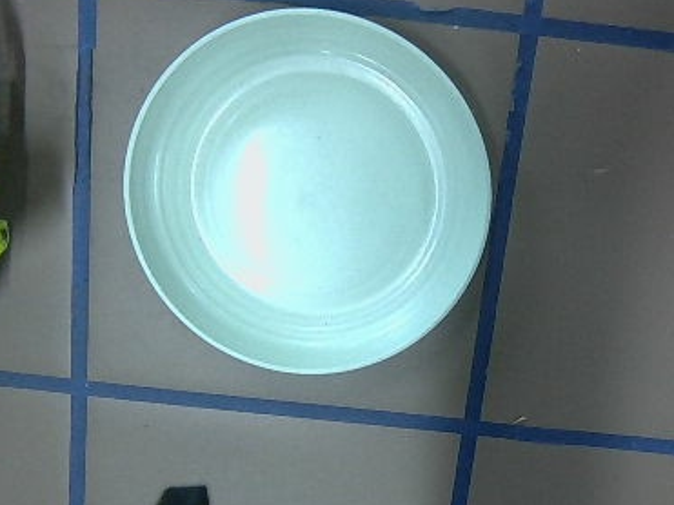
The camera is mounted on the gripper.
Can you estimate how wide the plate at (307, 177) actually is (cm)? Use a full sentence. The physical width of the plate at (307, 177) comes out to 19.5 centimeters.
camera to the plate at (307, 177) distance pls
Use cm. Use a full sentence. Looking through the camera, the plate at (307, 177) is about 46.9 centimeters away.
